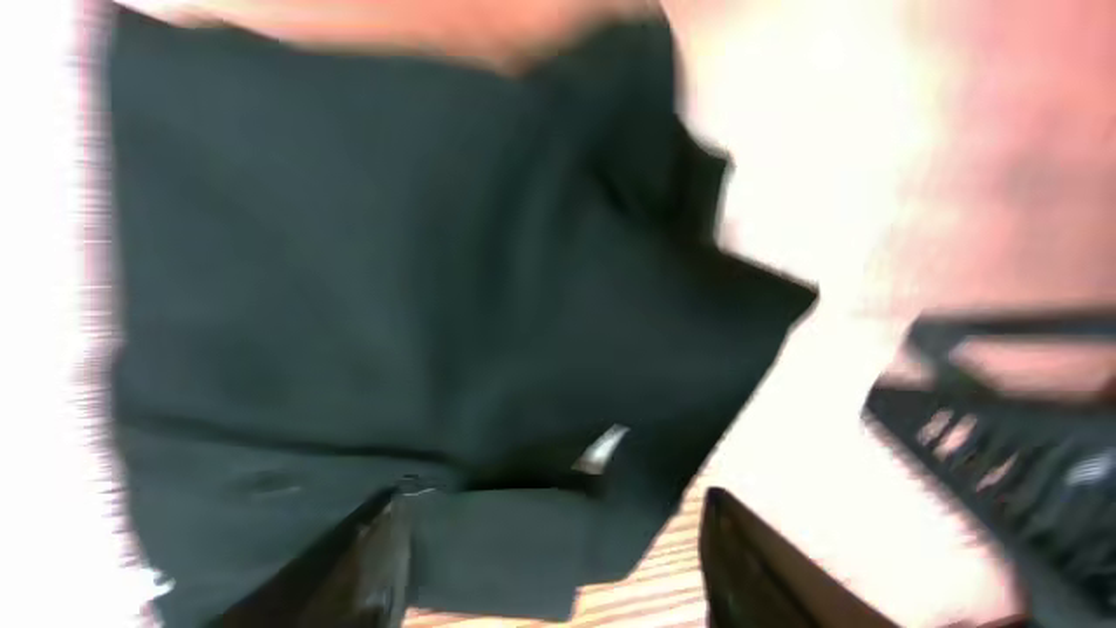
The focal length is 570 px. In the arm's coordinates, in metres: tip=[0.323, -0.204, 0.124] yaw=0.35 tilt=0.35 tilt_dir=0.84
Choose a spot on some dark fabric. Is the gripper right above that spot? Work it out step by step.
Dark fabric: pixel (431, 288)
Going straight down, the gripper lands at: (451, 305)
Gap right in the picture ≈ -0.007 m
Gap up in the picture ≈ 0.008 m
Picture right, in the arm's axes = (cos(yaw), sin(yaw)) = (cos(0.35), sin(0.35)) = (0.939, 0.343)
Picture up, in the arm's axes = (-sin(yaw), cos(yaw)) = (-0.343, 0.939)
Move = gap right × picture right + gap up × picture up = -0.007 × (0.939, 0.343) + 0.008 × (-0.343, 0.939) = (-0.009, 0.005) m
Target = tip + move = (0.323, -0.204) + (-0.009, 0.005) = (0.314, -0.199) m
Length of the move = √((-0.009)² + 0.005²) = 0.010 m
Lined up (within 0.02 m)? 0.010 < 0.02, so yes
